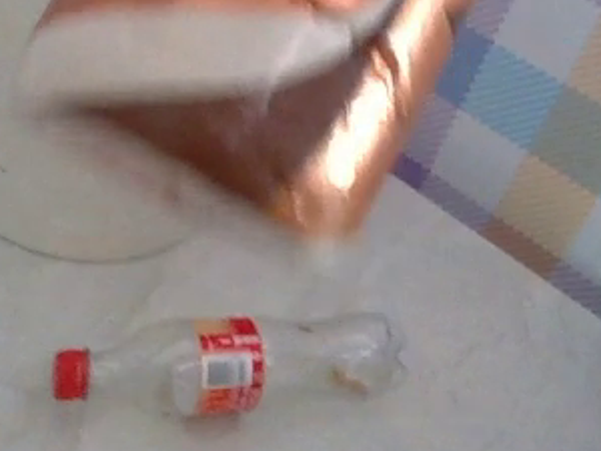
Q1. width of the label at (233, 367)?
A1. 4.2 centimetres

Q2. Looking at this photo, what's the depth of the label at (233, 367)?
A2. 50.2 centimetres

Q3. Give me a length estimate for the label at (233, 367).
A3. 6.0 centimetres

